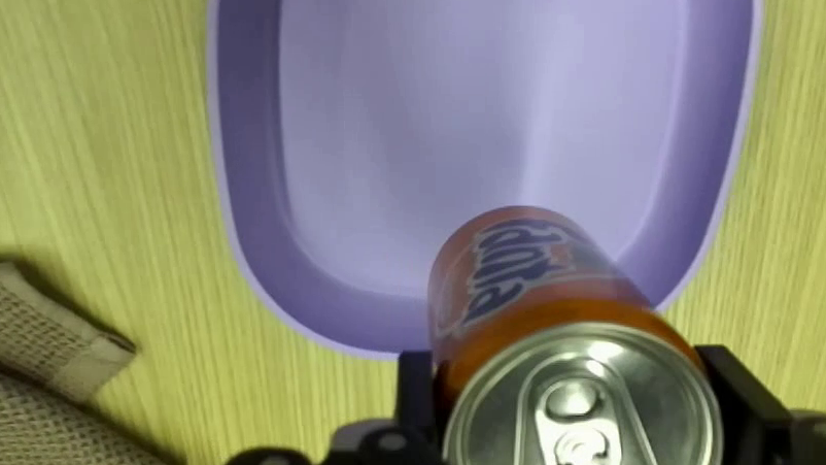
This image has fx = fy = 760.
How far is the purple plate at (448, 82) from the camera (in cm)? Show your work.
Real size ≈ 18.0 cm
Opposite edges: (214, 152), (736, 152)
Size in the image = 736 - 214 = 522 px
Depth = focal length * real size / size in the image = 760 * 18.0 / 522 = 26.2 cm
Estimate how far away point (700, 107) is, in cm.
28.1
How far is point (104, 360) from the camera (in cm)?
32.0
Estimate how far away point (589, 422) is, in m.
0.149
